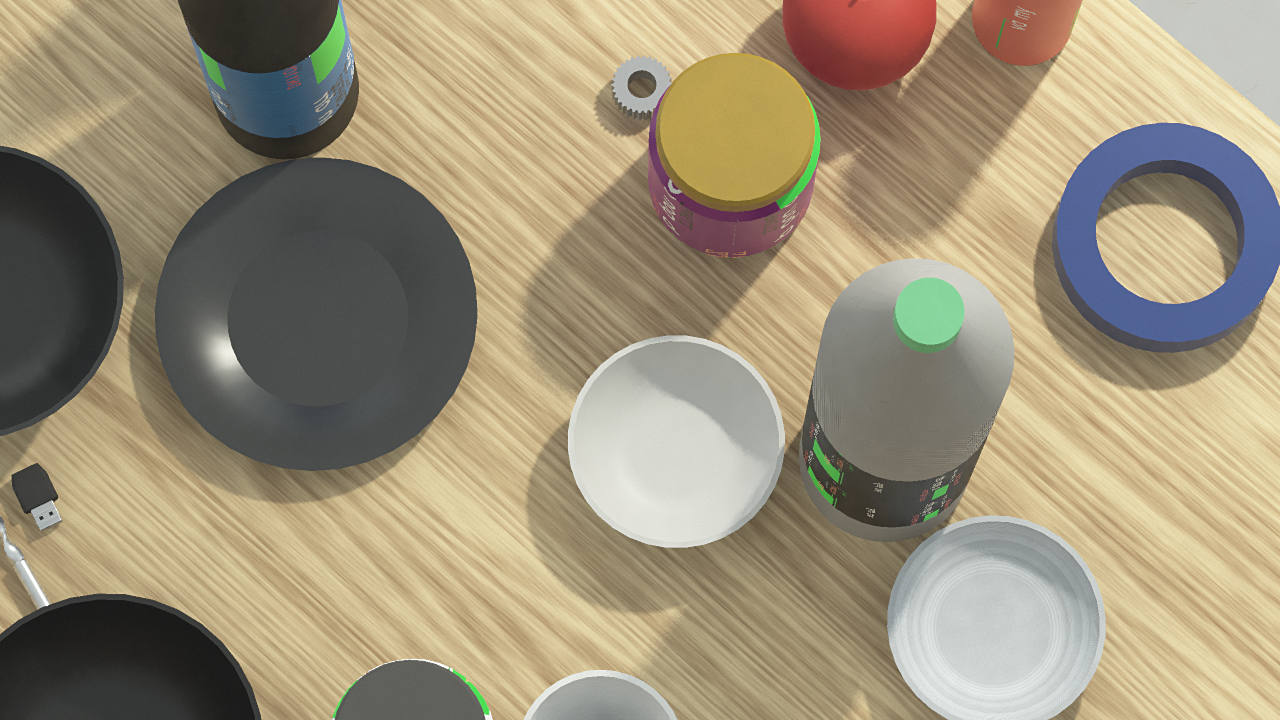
What's the camera's distance to the plate located at (x=316, y=314), in m? Roughly is fine. Answer: About 2.1 meters from the camera.
Length of the straight line joining the surface at (x=1142, y=332) and the plug located at (x=37, y=495), in m? Roughly is fine. Answer: They're about 0.6 meters apart.
What's the distance from my viewpoint to the jar located at (x=733, y=155), in m? Roughly is fine. Answer: About 2.0 meters from the camera.
what is distance of the surface at (x=1261, y=67) to the camera
Answer in m. Roughly is fine. Answer: Roughly 2.8 meters from the viewpoint.
Can you tell how far the surface at (x=955, y=584) is from the camera, in m? Roughly is fine. Answer: Somewhere near 2.0 meters.
For this image, is the plug located at (x=37, y=495) less than 5 meters away from the camera? Answer: Yes.
Give me the depth of the surface at (x=430, y=268). Answer in m. Roughly is fine. Answer: Maybe 2.0 meters.
